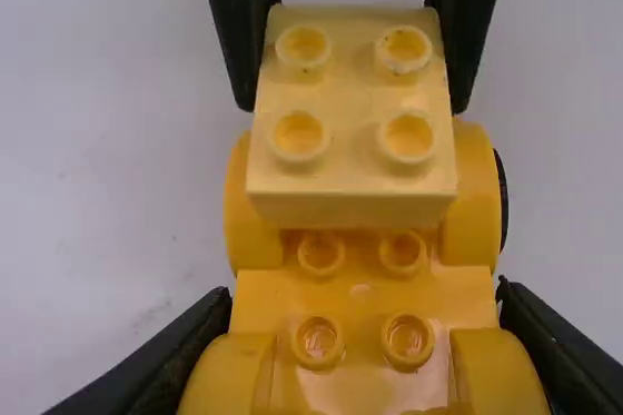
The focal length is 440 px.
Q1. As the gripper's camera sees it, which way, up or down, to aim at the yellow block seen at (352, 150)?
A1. It's up.

